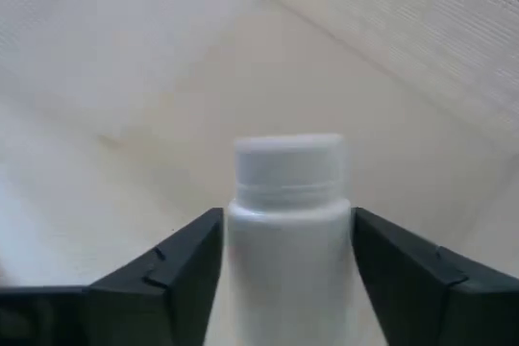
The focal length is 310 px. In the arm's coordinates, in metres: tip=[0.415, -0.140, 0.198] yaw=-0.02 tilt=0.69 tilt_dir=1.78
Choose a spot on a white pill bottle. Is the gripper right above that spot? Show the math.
White pill bottle: pixel (289, 251)
Spot straight below the gripper: (295, 226)
Offset right in the picture ≈ -0.001 m
Offset up in the picture ≈ -0.009 m
Picture right, in the arm's axes = (cos(yaw), sin(yaw)) = (cos(-0.02), sin(-0.02)) = (1.000, -0.020)
Picture up, in the arm's axes = (-sin(yaw), cos(yaw)) = (0.020, 1.000)
Move = offset right · picture right + offset up · picture up = -0.001 · (1.000, -0.020) + (-0.009) · (0.020, 1.000) = (-0.001, -0.009) m
Goal = tip + move = (0.415, -0.140) + (-0.001, -0.009) = (0.414, -0.149) m
Length of the move = √((-0.001)² + (-0.009)²) = 0.009 m
Lined up (within 0.02 m)? 0.009 < 0.02, so yes
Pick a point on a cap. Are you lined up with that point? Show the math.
Cap: pixel (288, 158)
Spot straight below the gripper: (295, 226)
Offset right in the picture ≈ 0.001 m
Offset up in the picture ≈ 0.020 m
Picture right, in the arm's axes = (cos(yaw), sin(yaw)) = (cos(-0.02), sin(-0.02)) = (1.000, -0.020)
Picture up, in the arm's axes = (-sin(yaw), cos(yaw)) = (0.020, 1.000)
Move = offset right · picture right + offset up · picture up = 0.001 · (1.000, -0.020) + 0.020 · (0.020, 1.000) = (0.001, 0.020) m
Goal = tip + move = (0.415, -0.140) + (0.001, 0.020) = (0.416, -0.120) m
Length of the move = √(0.001² + 0.020²) = 0.02002 m
Lined up (within 0.02 m)? 0.02002 ≥ 0.02, so no
